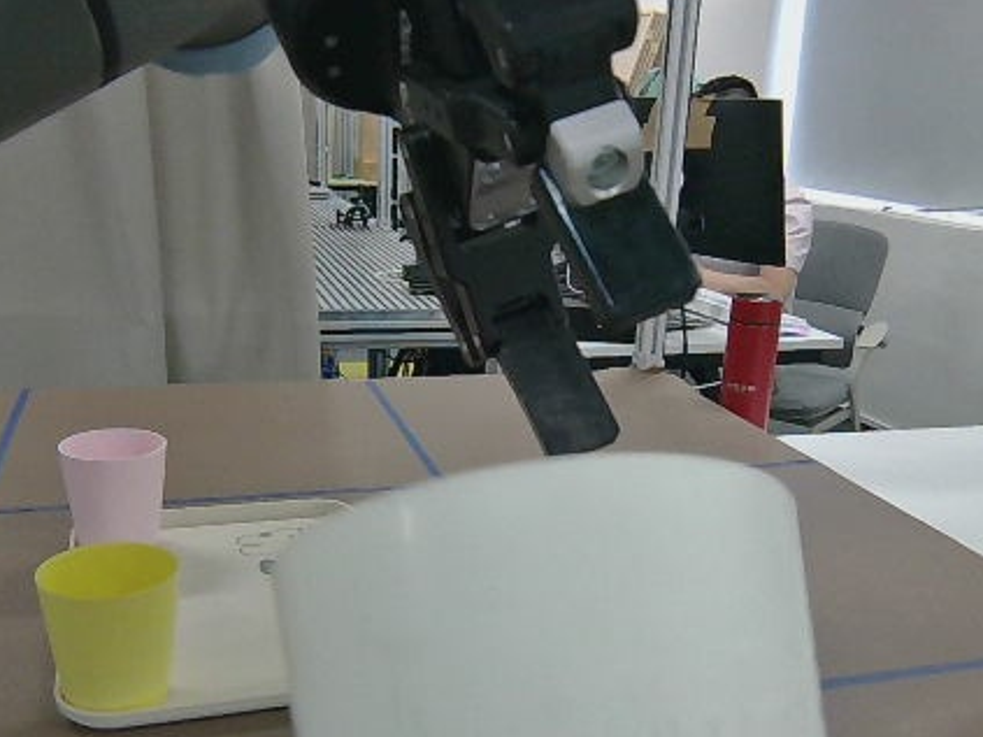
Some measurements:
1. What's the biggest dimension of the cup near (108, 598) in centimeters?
9.6 centimeters.
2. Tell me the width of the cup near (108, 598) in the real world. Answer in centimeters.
Approximately 6.6 centimeters.
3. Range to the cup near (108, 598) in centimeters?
Looks like 57.9 centimeters.
